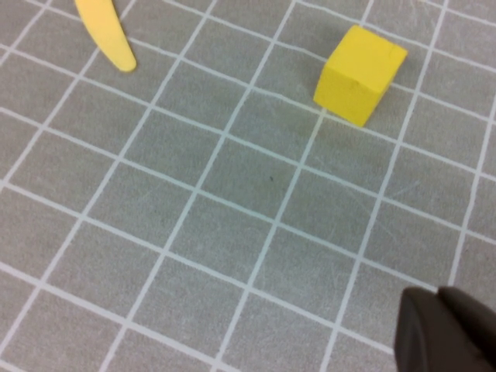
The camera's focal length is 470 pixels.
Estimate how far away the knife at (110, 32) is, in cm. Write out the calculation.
Actual size ≈ 2.0 cm
Edge pixels: (93, 39), (122, 28)
Size in the image = sqrt((122 - 93)^2 + (39 - 28)^2) = 31 px
Distance from the camera = focal length * actual size / size in the image = 470 * 2.0 / 31 = 30.3 cm
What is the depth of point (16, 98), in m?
0.280
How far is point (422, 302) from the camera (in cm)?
10.5
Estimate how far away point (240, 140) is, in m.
0.277
